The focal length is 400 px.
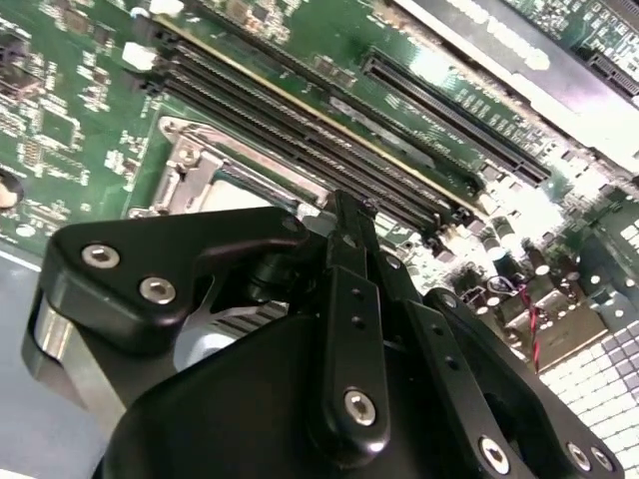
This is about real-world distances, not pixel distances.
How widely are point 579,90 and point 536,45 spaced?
1.5cm

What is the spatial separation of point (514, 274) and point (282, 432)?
0.166 metres

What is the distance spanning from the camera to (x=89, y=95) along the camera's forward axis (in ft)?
0.548

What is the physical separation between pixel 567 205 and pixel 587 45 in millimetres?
69

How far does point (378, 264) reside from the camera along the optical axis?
12.1cm

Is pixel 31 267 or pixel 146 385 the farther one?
pixel 31 267

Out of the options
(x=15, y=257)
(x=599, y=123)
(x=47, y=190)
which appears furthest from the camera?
(x=15, y=257)

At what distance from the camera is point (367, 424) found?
61 millimetres

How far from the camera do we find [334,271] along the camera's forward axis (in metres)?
0.097

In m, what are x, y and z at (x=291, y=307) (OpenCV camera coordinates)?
(-0.008, 0.020, 0.110)

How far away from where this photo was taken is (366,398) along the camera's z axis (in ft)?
0.214

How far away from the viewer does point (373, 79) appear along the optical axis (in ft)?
0.474

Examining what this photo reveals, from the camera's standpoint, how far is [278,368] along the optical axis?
0.072 m

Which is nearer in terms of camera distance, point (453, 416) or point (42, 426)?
point (453, 416)

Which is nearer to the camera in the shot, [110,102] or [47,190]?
[110,102]

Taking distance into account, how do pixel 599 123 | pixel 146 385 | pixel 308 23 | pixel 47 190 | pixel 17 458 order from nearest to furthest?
pixel 146 385 < pixel 599 123 < pixel 308 23 < pixel 17 458 < pixel 47 190

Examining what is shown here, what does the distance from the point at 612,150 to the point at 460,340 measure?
59 millimetres

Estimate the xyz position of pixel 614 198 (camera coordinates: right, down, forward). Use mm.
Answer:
(134, -18, 176)

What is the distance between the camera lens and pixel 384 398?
2.63 inches

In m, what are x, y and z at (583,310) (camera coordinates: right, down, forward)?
(0.129, 0.036, 0.190)

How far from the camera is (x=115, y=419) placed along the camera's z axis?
0.062 metres

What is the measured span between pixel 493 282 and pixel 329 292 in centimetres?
15.0

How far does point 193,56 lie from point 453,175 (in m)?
0.113
